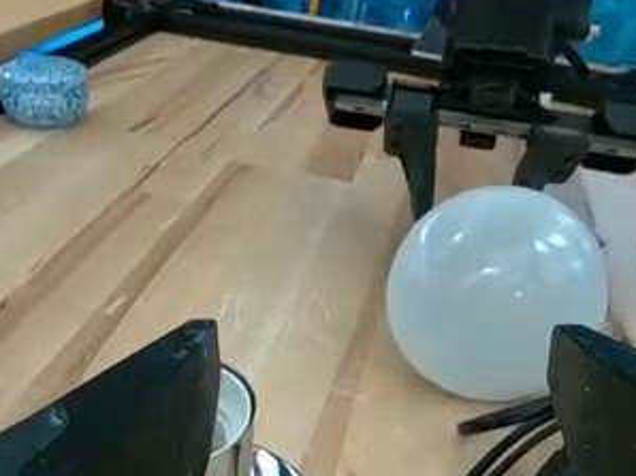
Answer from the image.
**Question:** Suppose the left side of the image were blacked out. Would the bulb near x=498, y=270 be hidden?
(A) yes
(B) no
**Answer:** B

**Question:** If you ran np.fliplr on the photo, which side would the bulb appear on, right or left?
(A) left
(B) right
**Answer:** A

